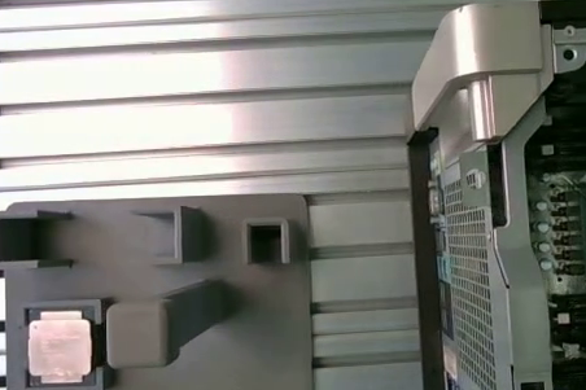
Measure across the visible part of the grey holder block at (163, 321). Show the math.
Actual span ≈ 2.9 cm
Edge pixels: (158, 299), (173, 359)
Apparent span = √((173 - 158)² + (359 - 299)²) = 62 px
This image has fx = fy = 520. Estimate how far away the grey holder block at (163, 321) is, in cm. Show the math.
Depth = focal length · actual span / apparent span = 520 · 2.9 / 62 = 24.3 cm
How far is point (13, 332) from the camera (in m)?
0.366
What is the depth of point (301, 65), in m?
0.381
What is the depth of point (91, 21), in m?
0.380
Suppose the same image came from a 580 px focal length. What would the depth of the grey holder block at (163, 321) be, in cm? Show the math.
Depth = focal length · actual span / apparent span = 580 · 2.9 / 62 = 27.1 cm
